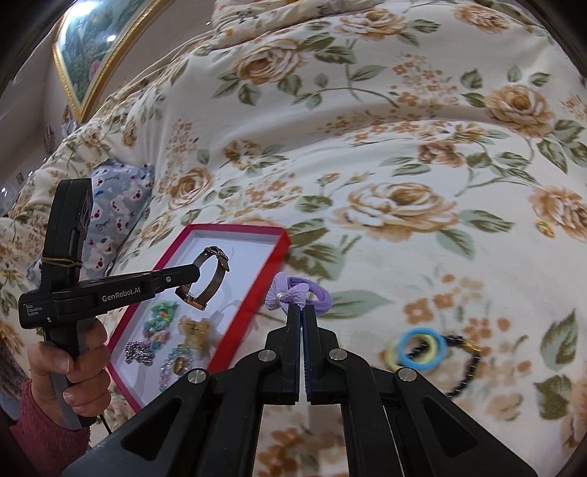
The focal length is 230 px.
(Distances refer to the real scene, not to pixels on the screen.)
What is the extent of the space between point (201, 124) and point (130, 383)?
60.1 cm

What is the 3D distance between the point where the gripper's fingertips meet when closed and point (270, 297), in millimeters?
33

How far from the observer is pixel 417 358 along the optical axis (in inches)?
5.72

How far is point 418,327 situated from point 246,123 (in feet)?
1.76

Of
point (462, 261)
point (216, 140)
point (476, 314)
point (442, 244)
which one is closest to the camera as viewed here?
point (476, 314)

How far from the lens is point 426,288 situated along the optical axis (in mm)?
183

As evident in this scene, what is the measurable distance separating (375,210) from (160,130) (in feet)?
2.28

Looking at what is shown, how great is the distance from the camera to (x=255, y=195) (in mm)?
435

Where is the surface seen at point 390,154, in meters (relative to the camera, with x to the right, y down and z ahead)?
(0.163, -0.171, 0.347)

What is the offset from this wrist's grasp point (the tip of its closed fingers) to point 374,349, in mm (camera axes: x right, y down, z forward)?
(62, 44, 39)

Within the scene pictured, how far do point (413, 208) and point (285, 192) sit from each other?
9.01 inches

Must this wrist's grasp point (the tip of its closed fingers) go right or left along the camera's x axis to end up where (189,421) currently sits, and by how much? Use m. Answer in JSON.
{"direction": "left", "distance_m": 0.031}

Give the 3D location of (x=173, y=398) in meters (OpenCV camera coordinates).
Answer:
(-0.039, 0.046, 0.052)

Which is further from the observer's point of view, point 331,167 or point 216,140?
point 216,140

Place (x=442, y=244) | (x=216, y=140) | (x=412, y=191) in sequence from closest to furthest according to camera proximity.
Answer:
(x=442, y=244), (x=412, y=191), (x=216, y=140)

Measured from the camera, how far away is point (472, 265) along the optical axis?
0.17 m

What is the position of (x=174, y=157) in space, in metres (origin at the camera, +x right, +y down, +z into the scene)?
(-0.378, -0.286, 0.573)

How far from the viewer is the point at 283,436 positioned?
133 mm

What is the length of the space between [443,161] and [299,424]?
401 mm

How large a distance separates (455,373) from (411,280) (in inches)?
3.90

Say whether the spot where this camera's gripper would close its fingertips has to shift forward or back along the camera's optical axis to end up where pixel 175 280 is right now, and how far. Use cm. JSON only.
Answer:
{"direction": "forward", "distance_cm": 6.0}

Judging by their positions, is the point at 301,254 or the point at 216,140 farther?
the point at 216,140

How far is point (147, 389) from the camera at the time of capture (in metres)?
0.20

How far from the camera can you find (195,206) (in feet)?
1.75

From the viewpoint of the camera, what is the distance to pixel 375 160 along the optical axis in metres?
0.35

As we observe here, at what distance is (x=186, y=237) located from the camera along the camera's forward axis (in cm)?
37.9

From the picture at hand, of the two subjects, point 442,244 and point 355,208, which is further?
point 355,208
